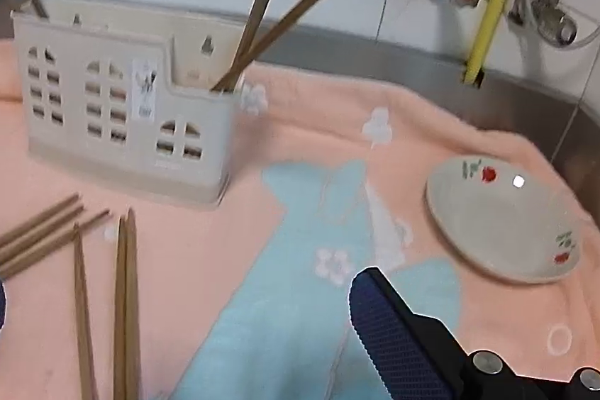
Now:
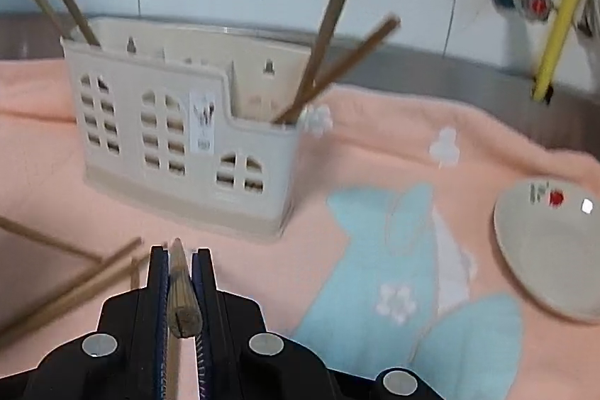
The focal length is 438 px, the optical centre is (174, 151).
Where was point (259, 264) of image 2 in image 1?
[198, 230]
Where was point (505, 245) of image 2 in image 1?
[439, 216]
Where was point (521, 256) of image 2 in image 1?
[455, 225]
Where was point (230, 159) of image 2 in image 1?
[170, 127]
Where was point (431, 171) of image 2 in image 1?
[364, 150]
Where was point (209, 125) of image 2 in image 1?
[150, 92]
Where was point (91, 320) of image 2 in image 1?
[36, 282]
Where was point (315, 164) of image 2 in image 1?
[251, 141]
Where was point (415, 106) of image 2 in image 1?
[348, 86]
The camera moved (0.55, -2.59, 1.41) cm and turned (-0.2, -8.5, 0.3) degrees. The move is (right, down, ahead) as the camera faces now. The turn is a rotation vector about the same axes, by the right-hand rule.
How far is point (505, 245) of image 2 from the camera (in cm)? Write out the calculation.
In image 1: (439, 216)
Lens distortion: too large to triangulate
Estimated depth ≈ 28.7 cm
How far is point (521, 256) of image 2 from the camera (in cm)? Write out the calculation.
In image 1: (455, 225)
Lens distortion: too large to triangulate
Estimated depth ≈ 28.3 cm
